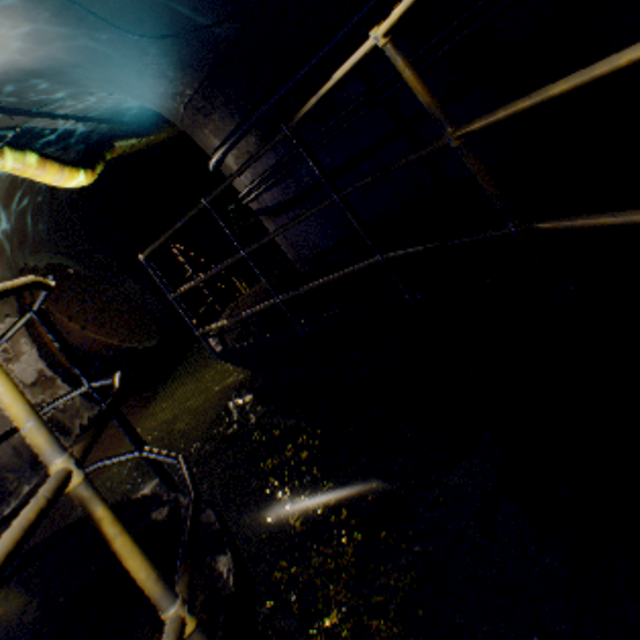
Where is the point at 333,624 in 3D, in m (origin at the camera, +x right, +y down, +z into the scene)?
(0.05, 1.51, 3.64)

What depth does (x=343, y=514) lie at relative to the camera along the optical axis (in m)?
4.52

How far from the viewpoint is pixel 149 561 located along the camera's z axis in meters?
1.73

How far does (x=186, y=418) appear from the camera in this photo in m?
9.96

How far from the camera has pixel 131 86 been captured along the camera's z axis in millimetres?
6809

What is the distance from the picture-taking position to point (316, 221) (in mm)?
6405

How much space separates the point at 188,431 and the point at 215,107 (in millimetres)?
4759

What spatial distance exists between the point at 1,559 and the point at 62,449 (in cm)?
39

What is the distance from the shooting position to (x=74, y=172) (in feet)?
31.9

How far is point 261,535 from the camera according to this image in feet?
16.6

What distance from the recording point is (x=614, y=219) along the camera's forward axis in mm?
2069

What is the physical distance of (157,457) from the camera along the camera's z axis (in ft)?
10.8

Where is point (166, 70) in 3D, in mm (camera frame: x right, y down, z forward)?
(-1533, -2482, 6080)

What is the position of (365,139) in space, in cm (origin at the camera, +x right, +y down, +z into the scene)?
(38, -154, 537)

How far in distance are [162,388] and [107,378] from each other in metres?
9.45

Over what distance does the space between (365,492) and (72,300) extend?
28.6 feet
